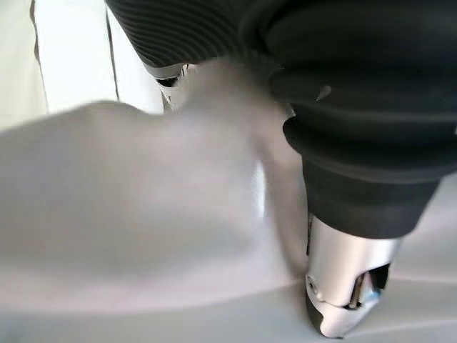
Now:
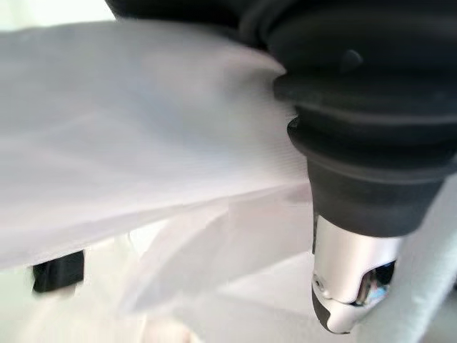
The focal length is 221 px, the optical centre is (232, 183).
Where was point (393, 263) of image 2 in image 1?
on the gripper
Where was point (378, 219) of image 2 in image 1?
on the gripper
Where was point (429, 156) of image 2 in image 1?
on the gripper
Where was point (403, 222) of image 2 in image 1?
on the gripper
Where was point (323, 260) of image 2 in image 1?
on the gripper
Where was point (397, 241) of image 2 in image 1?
on the gripper
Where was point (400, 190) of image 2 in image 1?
on the gripper
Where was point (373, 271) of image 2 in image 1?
on the gripper
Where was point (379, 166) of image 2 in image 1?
on the gripper
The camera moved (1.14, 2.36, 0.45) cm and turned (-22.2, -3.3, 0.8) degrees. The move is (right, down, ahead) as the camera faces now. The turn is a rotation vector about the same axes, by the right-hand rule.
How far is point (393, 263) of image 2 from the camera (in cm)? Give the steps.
In image 1: it moves with the camera, so can't triangulate
Depth by eye ≈ 8.0 cm
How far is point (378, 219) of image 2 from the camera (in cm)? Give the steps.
In image 1: it moves with the camera, so can't triangulate
Depth by eye ≈ 6.2 cm
